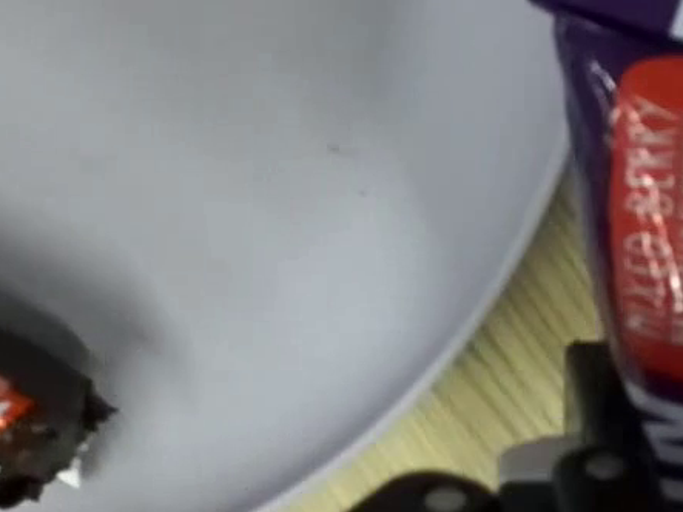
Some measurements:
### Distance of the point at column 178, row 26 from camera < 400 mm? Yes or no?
yes

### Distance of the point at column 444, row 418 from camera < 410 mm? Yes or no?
yes

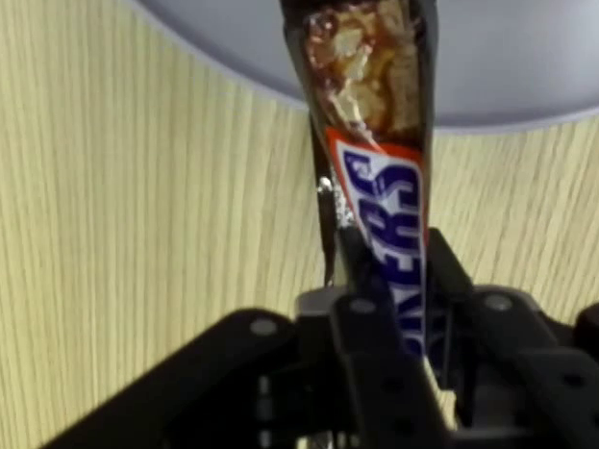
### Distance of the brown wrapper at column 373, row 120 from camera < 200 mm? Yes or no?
yes

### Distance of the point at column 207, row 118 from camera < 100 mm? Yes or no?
no

